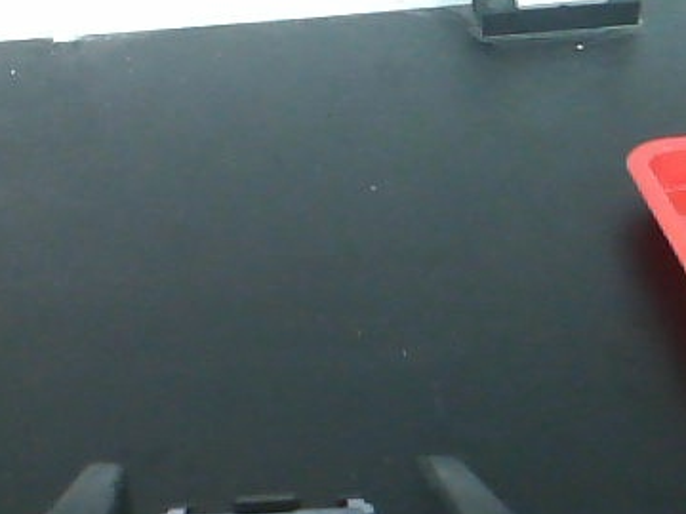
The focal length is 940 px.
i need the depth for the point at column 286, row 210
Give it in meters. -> 0.701 meters
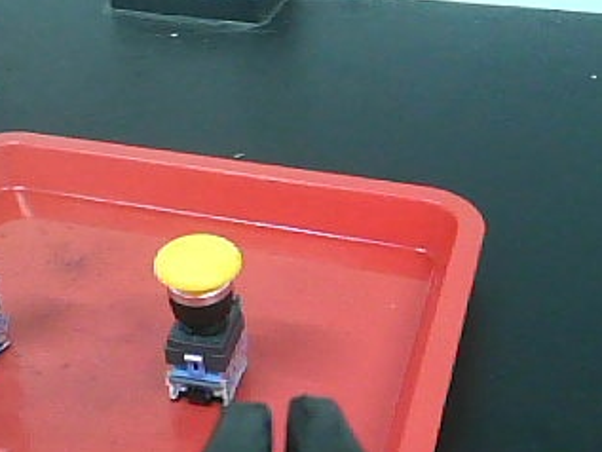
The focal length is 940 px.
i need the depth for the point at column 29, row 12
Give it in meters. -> 0.858 meters
